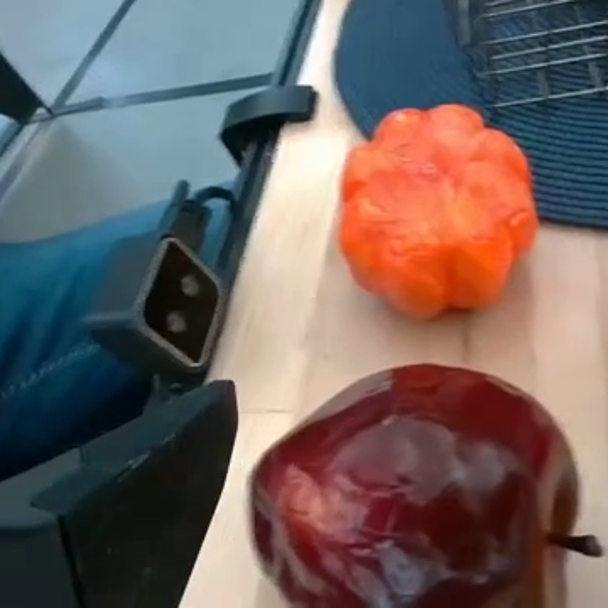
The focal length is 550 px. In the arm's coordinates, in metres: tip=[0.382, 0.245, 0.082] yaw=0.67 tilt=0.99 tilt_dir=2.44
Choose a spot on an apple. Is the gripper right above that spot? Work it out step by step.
Apple: pixel (416, 495)
Going straight down, the gripper lands at: (448, 432)
Offset right in the image ~ -0.007 m
Offset up in the image ~ -0.014 m
Image right, in the arm's axes = (cos(yaw), sin(yaw)) = (cos(0.67), sin(0.67)) = (0.784, 0.621)
Image up, in the arm's axes = (-sin(yaw), cos(yaw)) = (-0.621, 0.784)
Move = offset right * image right + offset up * image up = -0.007 * (0.784, 0.621) + (-0.014) * (-0.621, 0.784) = (0.003, -0.015) m
New position = tip + move = (0.382, 0.245) + (0.003, -0.015) = (0.385, 0.230) m
Distance to move = sqrt(0.003**2 + (-0.015)**2) = 0.015 m
Lined up (within 0.02 m)? 0.015 < 0.02, so yes
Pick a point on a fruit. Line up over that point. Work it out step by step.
Fruit: pixel (438, 222)
Going straight down, the gripper lands at: (448, 432)
Offset right in the image ~ -0.001 m
Offset up in the image ~ 0.081 m
Image right, in the arm's axes = (cos(yaw), sin(yaw)) = (cos(0.67), sin(0.67)) = (0.784, 0.621)
Image up, in the arm's axes = (-sin(yaw), cos(yaw)) = (-0.621, 0.784)
Move = offset right * image right + offset up * image up = -0.001 * (0.784, 0.621) + 0.081 * (-0.621, 0.784) = (-0.051, 0.063) m
New position = tip + move = (0.382, 0.245) + (-0.051, 0.063) = (0.331, 0.308) m
Distance to move = sqrt((-0.051)**2 + 0.063**2) = 0.081 m
Lined up already (within 0.02 m)? 0.081 >= 0.02, so no
